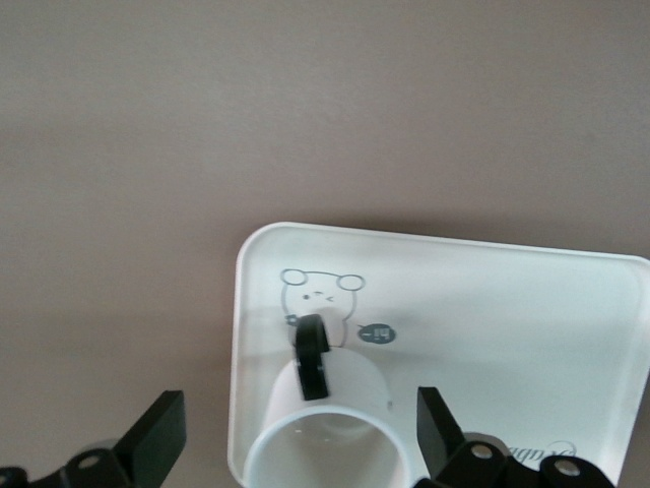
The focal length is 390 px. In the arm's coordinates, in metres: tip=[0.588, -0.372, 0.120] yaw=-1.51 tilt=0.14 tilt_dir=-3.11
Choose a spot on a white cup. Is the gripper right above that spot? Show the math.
White cup: at (337, 441)
Spot straight below the gripper: (311, 322)
Error right in the picture ≈ 0.014 m
Error up in the picture ≈ -0.119 m
Picture right, in the arm's axes = (cos(yaw), sin(yaw)) = (cos(-1.51), sin(-1.51)) = (0.061, -0.998)
Picture up, in the arm's axes = (-sin(yaw), cos(yaw)) = (0.998, 0.061)
Move = error right × picture right + error up × picture up = 0.014 × (0.061, -0.998) + (-0.119) × (0.998, 0.061) = (-0.118, -0.021) m
Target = tip + move = (0.588, -0.372) + (-0.118, -0.021) = (0.470, -0.393) m
Distance to move = √((-0.118)² + (-0.021)²) = 0.120 m
Lined up (within 0.02 m)? 0.120 ≥ 0.02, so no
